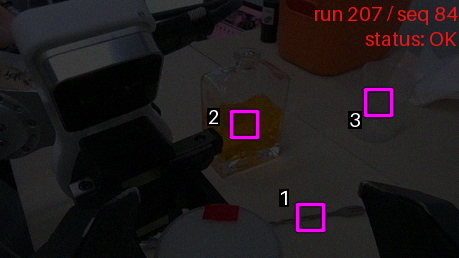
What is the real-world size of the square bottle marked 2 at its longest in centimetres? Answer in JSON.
{"value_cm": 14.5}
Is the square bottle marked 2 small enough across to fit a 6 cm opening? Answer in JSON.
{"value": false}
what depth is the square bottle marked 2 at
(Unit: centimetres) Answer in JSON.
{"value_cm": 37.9}
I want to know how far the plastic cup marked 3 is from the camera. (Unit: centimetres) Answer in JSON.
{"value_cm": 43.0}
